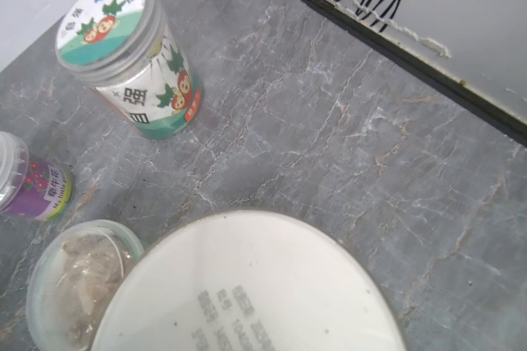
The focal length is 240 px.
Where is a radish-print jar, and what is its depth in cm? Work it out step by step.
Position in the image: (118, 49)
Edge pixels: (103, 96), (166, 22)
Apparent size = sqrt((166 - 103)**2 + (96 - 22)**2) = 97 px
Real size ~ 7.1 cm
Distance = focal length * real size / apparent size = 240 * 7.1 / 97 = 17.6 cm
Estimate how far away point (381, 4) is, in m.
0.245
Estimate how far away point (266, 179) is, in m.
0.202
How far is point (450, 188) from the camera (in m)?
0.167
